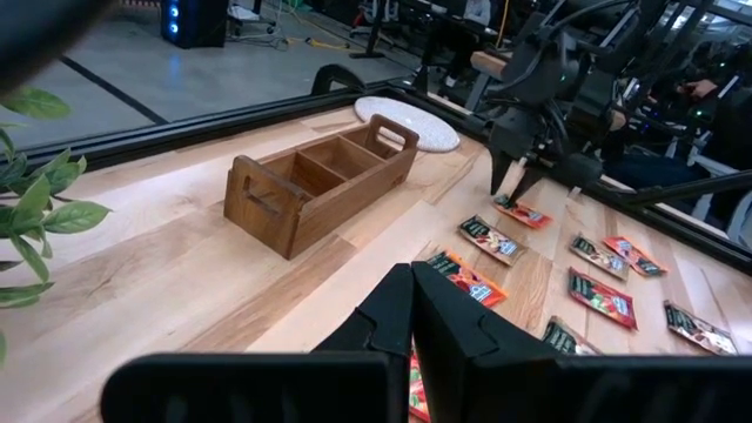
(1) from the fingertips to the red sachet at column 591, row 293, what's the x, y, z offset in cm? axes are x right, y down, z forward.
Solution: (22.8, 6.8, 31.3)
